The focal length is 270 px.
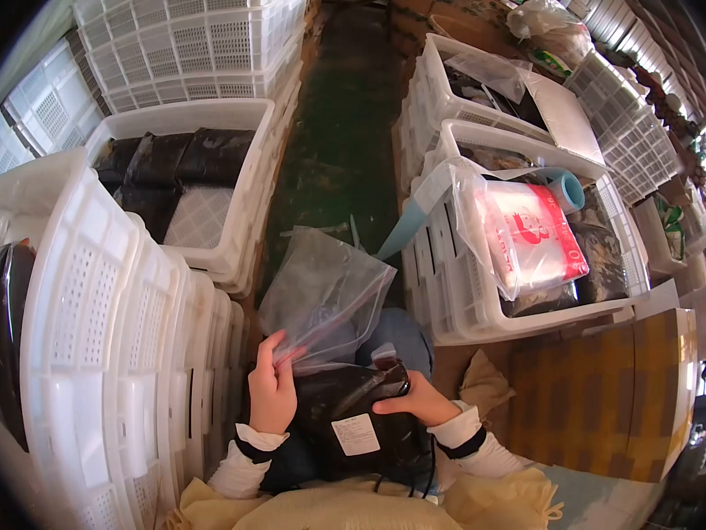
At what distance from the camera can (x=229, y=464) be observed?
254 mm

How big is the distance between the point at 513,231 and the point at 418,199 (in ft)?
0.610

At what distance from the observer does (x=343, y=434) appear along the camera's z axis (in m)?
0.304

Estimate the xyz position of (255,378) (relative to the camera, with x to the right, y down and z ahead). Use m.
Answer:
(-0.119, 0.137, 0.294)

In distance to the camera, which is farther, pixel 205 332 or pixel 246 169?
pixel 246 169

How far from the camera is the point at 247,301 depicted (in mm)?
683

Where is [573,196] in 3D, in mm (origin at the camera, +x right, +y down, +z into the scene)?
(475, -152, 430)

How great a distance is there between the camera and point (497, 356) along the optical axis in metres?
0.699

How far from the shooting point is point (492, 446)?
0.931 ft

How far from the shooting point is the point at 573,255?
1.268ft

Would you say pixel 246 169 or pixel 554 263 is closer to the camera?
pixel 554 263

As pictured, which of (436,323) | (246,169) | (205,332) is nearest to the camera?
(205,332)

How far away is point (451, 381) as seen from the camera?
66.3 centimetres

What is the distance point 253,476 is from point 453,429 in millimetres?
271

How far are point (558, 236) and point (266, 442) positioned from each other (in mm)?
573

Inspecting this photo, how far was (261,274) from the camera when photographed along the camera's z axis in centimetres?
82.8

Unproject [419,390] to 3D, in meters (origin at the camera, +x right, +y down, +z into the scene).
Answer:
(0.087, 0.164, 0.323)

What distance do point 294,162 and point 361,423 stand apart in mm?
974

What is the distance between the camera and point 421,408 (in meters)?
0.304

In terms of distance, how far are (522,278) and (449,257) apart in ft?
0.487

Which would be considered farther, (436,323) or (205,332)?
(436,323)

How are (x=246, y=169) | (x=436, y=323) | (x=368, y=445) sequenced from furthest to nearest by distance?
(x=436, y=323) > (x=246, y=169) > (x=368, y=445)

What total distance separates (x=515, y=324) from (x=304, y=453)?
0.361m
